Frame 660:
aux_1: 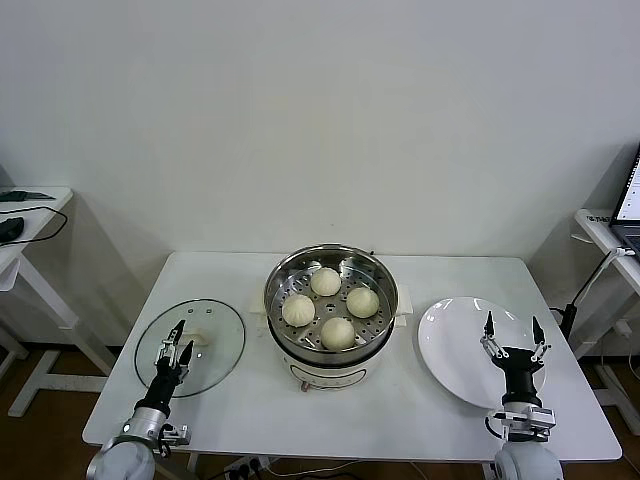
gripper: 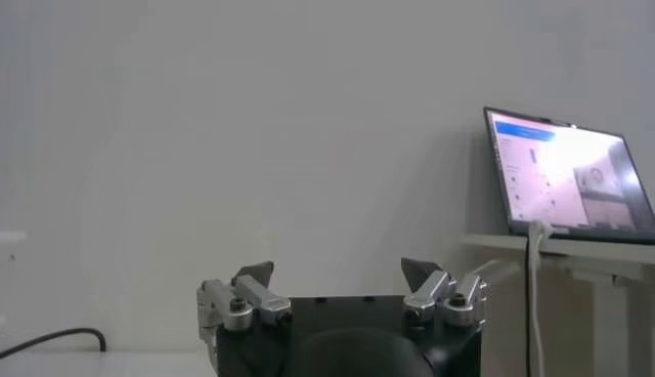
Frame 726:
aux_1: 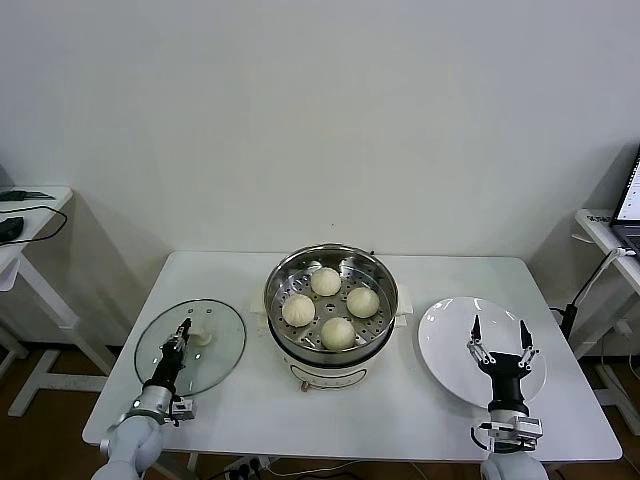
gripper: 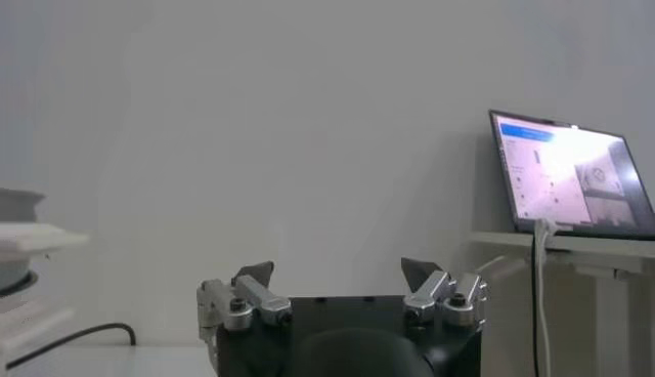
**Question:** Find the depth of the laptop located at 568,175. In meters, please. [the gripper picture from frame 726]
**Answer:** 0.675

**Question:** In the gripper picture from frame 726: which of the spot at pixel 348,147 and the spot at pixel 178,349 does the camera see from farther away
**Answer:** spot at pixel 348,147

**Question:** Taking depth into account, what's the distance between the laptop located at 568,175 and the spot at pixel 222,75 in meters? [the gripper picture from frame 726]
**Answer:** 0.699

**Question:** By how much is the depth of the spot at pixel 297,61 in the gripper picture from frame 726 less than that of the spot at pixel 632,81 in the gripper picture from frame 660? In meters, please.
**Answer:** 0.162

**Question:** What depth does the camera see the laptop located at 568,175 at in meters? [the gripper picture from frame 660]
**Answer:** 0.651

